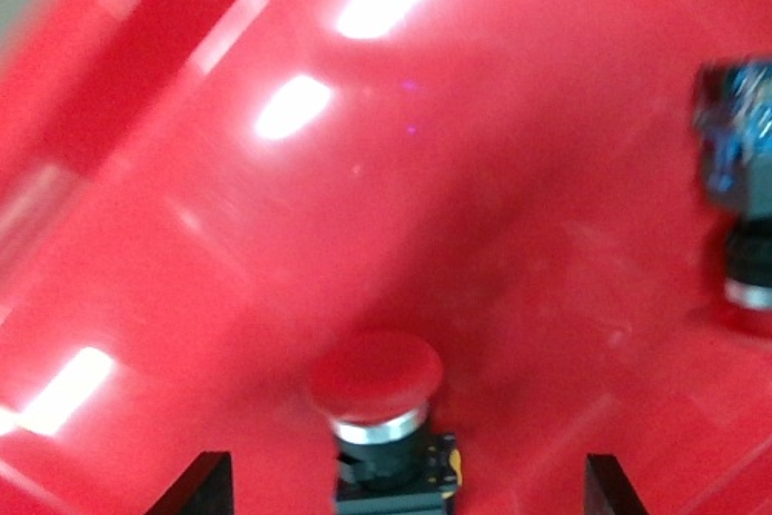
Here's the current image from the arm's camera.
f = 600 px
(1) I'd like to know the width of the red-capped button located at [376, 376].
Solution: approximately 1.5 inches
